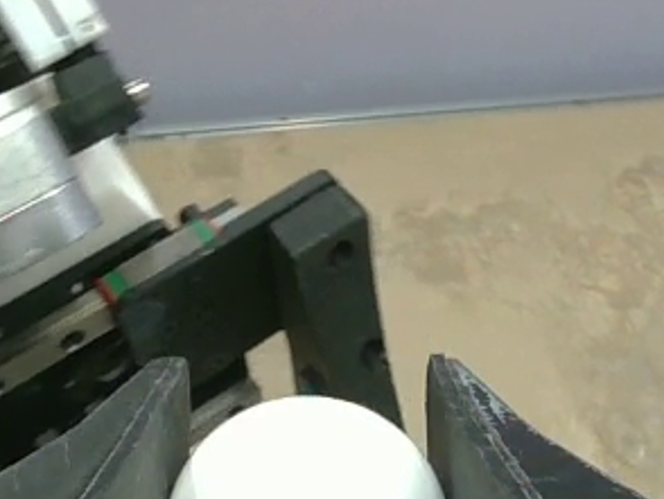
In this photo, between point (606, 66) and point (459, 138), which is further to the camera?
point (606, 66)

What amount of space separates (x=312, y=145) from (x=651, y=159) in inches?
11.07

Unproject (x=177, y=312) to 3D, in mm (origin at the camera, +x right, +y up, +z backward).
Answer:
(-35, -15, -203)

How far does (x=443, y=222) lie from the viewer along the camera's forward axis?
0.682 meters

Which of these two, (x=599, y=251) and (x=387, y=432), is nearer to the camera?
(x=387, y=432)

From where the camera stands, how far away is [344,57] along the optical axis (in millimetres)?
777

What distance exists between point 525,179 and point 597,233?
75mm

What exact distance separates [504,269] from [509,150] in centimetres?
13.6

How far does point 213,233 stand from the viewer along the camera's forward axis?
20.1cm

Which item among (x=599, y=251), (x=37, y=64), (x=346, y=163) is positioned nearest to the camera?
(x=37, y=64)

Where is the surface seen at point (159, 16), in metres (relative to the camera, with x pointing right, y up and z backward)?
(-0.139, 0.187, -0.715)

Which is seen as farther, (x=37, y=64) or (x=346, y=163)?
(x=346, y=163)

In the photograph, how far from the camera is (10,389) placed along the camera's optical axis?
0.639ft

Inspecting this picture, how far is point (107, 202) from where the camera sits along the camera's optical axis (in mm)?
186

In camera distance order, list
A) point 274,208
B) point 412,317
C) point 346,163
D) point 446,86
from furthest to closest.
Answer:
1. point 446,86
2. point 346,163
3. point 412,317
4. point 274,208

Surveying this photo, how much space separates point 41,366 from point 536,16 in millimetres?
675

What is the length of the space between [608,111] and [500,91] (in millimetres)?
103

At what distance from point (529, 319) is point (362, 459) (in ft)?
1.687

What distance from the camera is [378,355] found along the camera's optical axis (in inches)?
8.80

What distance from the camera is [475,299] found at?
630 millimetres

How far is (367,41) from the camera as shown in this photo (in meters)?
0.770

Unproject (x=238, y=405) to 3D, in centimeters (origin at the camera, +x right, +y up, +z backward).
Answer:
(-2.8, -4.6, -26.2)

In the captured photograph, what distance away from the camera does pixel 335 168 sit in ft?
2.357
